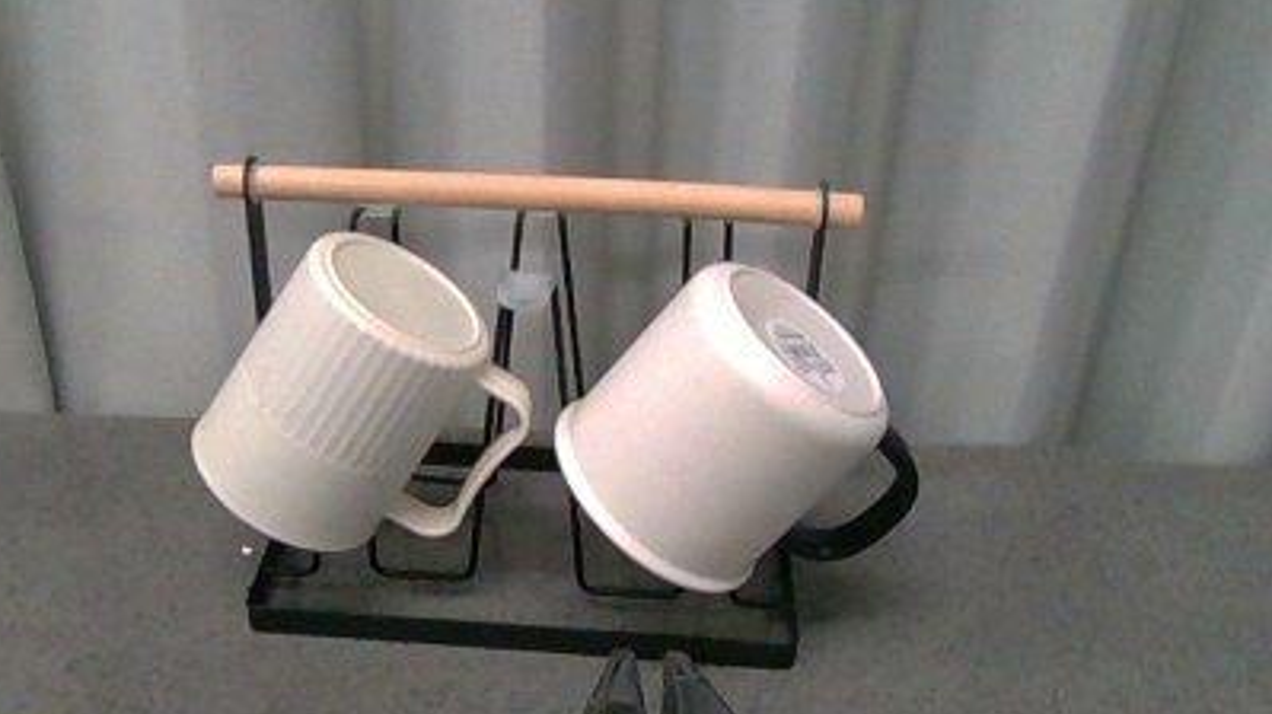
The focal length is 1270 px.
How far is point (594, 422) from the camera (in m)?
0.458
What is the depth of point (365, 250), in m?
0.473
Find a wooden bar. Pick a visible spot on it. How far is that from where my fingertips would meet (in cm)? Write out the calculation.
Where the fingertips would meet: at (611, 683), depth ≈ 10.0 cm
Wooden bar: at (278, 183), depth ≈ 49.7 cm
Ahead = object depth - fingertip depth = 49.7 - 10.0 = 39.7 cm
Right of the fingertips ≈ -9.9 cm
Down from the fingertips ≈ -10.7 cm
Distance = √(ahead² + right² + down²) = √(39.7² + (-9.9)² + (-10.7)²) = 42.3 cm
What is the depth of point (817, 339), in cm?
45.3
